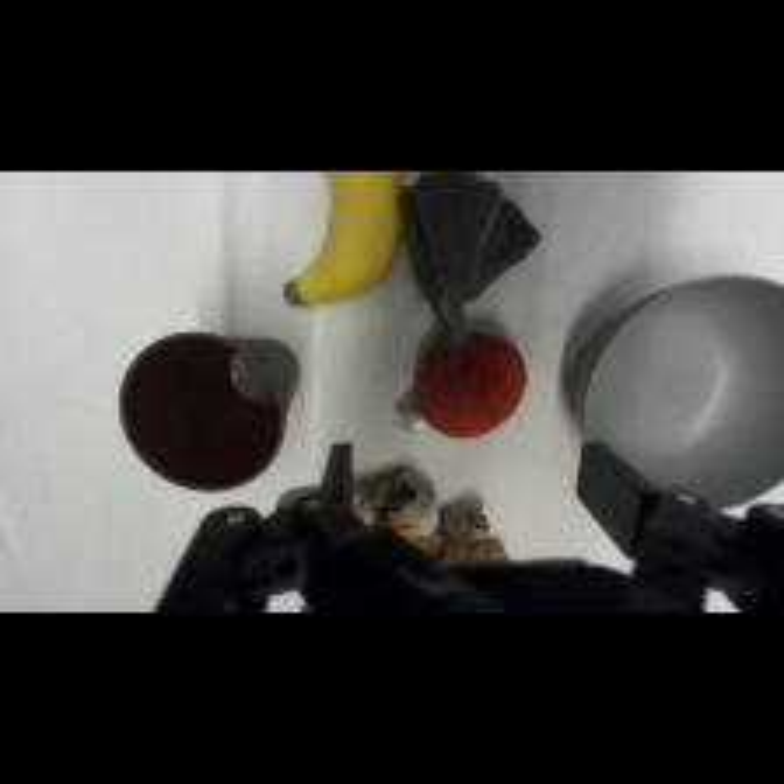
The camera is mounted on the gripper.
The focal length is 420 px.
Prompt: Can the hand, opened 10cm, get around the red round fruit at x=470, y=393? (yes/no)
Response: Yes.

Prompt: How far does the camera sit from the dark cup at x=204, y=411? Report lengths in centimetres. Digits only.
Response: 31.1

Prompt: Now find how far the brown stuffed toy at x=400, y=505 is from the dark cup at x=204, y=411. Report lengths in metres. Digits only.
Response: 0.166

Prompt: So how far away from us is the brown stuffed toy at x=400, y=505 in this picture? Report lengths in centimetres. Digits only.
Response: 33.8

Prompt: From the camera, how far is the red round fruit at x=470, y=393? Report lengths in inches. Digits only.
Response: 11.6

